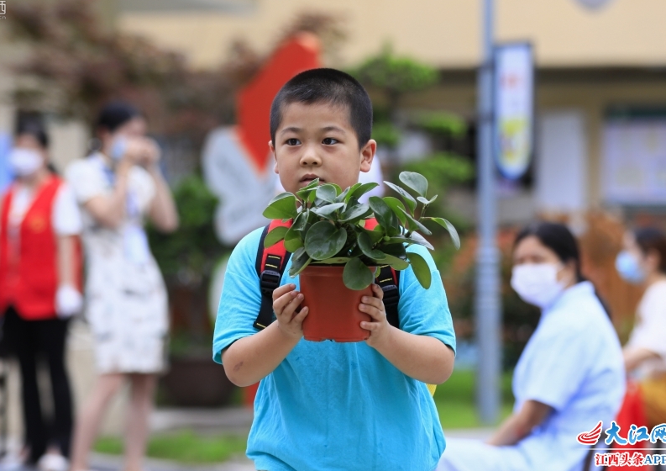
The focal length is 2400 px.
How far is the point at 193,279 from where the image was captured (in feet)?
71.9

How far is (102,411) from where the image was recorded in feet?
41.0

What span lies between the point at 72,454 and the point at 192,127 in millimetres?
9843

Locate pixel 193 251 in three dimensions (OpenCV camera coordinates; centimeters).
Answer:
(-125, 15, 2155)

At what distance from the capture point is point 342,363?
541 cm

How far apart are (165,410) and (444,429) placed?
3.21 m

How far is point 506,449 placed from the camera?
906 cm

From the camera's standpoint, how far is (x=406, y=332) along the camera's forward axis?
5.25 metres

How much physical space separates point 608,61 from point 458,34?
7.36 feet

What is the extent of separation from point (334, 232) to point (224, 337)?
69 cm

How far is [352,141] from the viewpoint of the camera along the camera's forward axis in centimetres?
553

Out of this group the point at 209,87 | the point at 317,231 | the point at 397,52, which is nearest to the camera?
the point at 317,231

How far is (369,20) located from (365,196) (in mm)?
29617

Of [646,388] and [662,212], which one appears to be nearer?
[646,388]

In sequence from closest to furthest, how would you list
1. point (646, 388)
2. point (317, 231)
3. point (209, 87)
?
point (317, 231), point (646, 388), point (209, 87)

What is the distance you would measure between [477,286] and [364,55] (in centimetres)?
1627

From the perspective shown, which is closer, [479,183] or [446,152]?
[479,183]

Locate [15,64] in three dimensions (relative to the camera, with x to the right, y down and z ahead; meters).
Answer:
(-2.80, -1.51, 21.14)

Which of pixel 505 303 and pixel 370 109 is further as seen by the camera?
pixel 505 303

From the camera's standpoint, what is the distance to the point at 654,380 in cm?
1443

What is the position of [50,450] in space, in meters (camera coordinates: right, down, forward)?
(-1.77, 1.34, 15.02)

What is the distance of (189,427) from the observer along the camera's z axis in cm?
1858

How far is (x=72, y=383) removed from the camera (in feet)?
57.1
